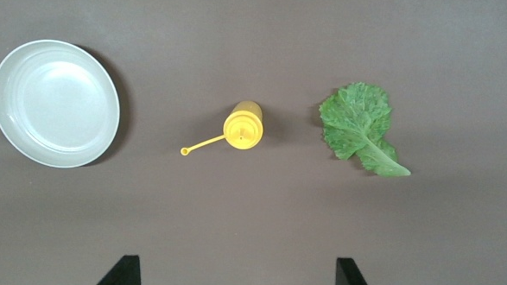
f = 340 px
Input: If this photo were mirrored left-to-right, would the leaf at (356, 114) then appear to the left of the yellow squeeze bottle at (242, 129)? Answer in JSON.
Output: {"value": "yes"}
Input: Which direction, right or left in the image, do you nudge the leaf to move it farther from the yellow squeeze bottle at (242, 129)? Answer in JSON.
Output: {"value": "right"}
